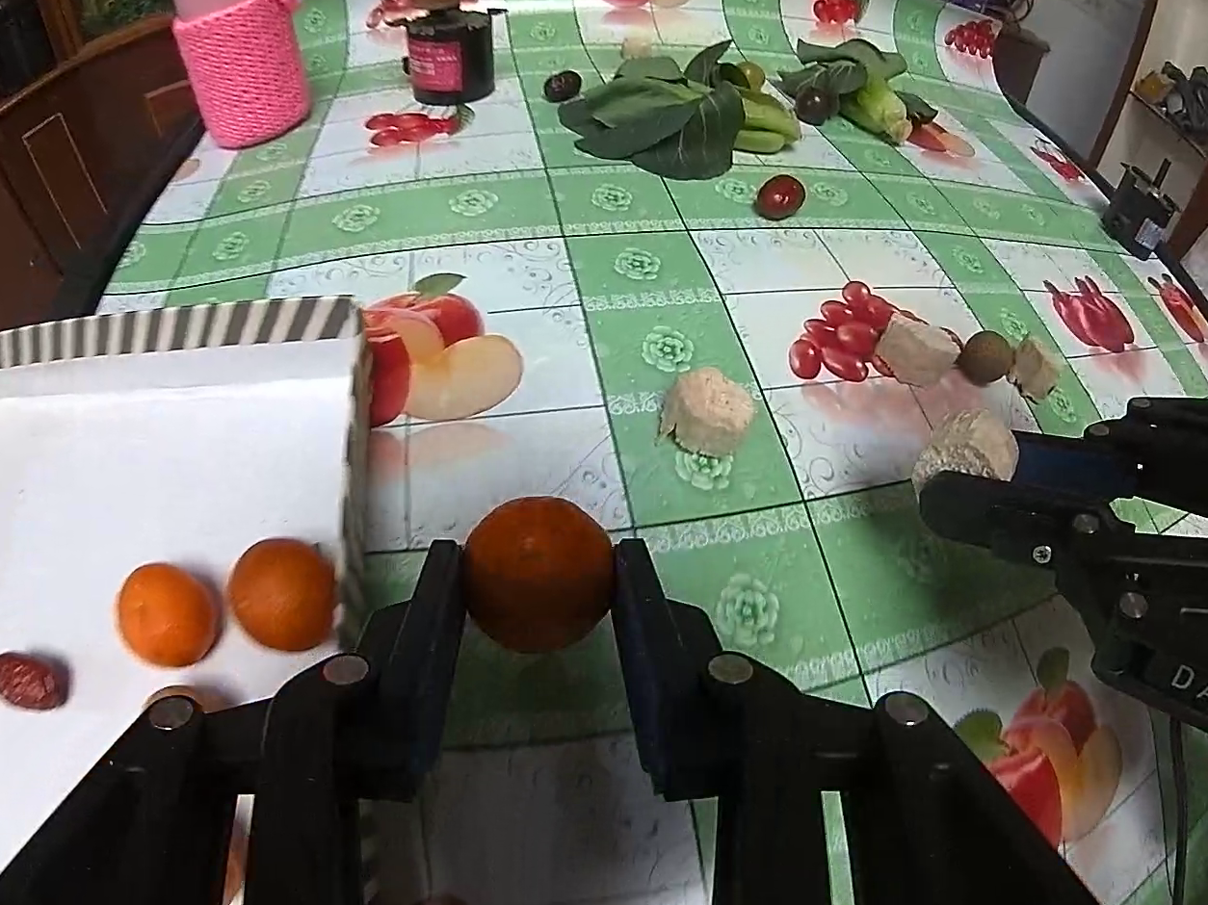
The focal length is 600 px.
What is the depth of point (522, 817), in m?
0.123
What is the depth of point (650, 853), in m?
0.116
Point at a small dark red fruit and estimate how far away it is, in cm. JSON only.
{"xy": [781, 195], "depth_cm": 25.8}
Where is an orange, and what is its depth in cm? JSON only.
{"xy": [535, 560], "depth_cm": 10.9}
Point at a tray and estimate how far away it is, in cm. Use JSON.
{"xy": [42, 460], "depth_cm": 17.4}
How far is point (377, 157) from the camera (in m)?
0.313
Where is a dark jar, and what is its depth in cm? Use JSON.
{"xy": [449, 38], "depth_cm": 31.5}
